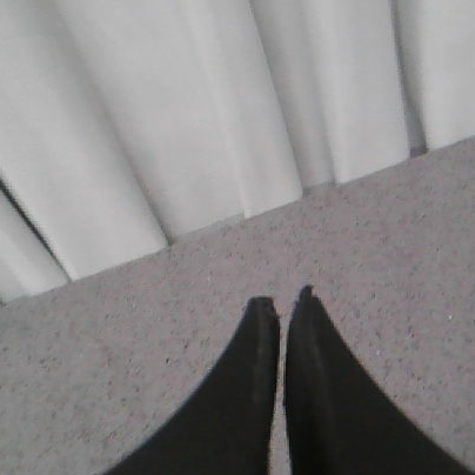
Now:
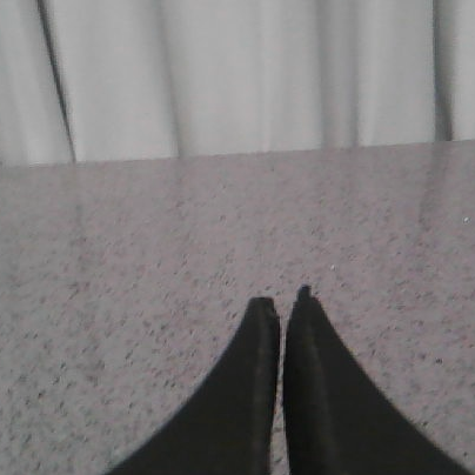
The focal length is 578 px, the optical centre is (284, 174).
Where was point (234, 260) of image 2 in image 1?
hidden
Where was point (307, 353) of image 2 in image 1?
on the gripper
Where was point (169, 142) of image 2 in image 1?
[156, 236]
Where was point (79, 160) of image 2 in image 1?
[74, 279]
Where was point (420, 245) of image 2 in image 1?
[415, 364]
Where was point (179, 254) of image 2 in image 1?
hidden
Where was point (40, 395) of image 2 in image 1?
out of view
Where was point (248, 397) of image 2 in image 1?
on the gripper
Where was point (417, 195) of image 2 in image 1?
[404, 273]
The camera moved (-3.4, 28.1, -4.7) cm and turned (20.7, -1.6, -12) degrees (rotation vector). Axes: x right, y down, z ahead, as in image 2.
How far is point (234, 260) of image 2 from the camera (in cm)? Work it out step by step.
Same point in image 1: hidden, so can't triangulate
Estimated depth ≈ 40.9 cm
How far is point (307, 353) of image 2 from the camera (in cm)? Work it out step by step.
Same point in image 1: it moves with the camera, so can't triangulate
Estimated depth ≈ 9.0 cm
